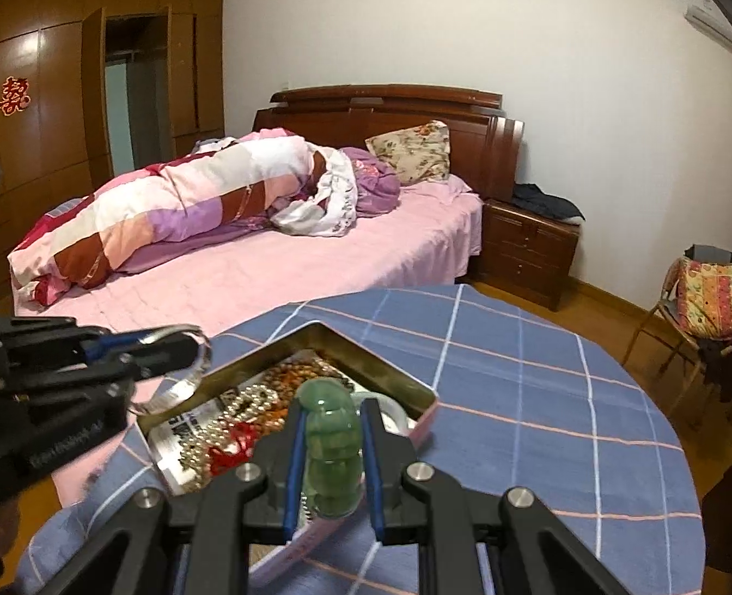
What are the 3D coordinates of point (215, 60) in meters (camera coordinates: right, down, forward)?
(-1.334, -2.323, 2.363)

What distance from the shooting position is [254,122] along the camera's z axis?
8.566 ft

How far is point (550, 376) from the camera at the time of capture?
327 millimetres

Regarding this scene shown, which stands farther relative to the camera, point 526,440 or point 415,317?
point 415,317

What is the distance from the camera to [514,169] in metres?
1.570

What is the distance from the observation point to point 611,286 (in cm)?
168.8

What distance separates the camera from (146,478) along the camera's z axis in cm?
18.6

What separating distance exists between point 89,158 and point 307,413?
277.9 centimetres

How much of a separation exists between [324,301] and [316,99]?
7.342 feet

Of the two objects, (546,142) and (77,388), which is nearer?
(77,388)

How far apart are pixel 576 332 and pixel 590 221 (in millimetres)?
703

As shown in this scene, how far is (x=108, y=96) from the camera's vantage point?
209.2cm

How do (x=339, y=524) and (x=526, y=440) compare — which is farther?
(x=526, y=440)

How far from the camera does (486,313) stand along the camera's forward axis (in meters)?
0.418

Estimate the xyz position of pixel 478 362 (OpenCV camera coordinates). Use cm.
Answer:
(12.4, 6.8, 34.6)

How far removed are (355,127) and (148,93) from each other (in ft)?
6.755

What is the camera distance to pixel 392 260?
94.9cm

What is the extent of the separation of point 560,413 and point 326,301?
30.7 centimetres

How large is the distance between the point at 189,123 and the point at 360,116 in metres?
1.631

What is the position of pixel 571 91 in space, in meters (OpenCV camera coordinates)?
(1.197, -1.182, 1.364)

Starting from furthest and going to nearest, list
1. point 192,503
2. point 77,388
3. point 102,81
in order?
point 102,81 → point 77,388 → point 192,503

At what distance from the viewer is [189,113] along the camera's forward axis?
7.715ft

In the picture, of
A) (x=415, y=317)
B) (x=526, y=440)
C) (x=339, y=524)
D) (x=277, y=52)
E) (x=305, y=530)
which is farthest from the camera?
(x=277, y=52)
